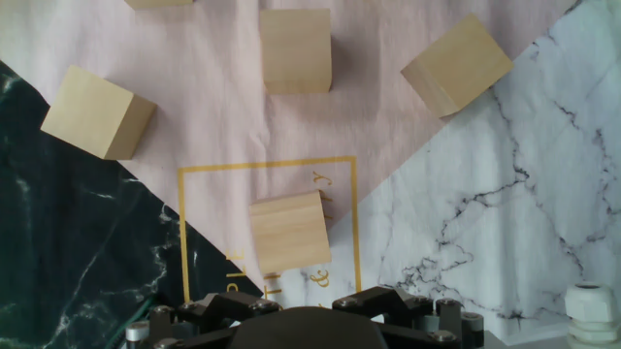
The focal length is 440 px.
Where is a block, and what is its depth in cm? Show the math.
Pixel: (98, 116)
Opposite edges: (82, 149), (114, 84)
Apparent span = √((114 − 82)² + (149 − 84)²) = 72 px
Real span ≈ 5.9 cm
Distance = focal length × real span ÷ apparent span = 440 × 5.9 ÷ 72 = 36.1 cm
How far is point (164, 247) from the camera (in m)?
0.421
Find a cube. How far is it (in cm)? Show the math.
Pixel: (296, 44)
Opposite edges: (262, 52), (330, 50)
Apparent span = √((330 − 262)² + (52 − 50)²) = 68 px
Real span ≈ 5.7 cm
Distance = focal length × real span ÷ apparent span = 440 × 5.7 ÷ 68 = 36.9 cm
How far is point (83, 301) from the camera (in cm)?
42.0
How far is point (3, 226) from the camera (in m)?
0.419
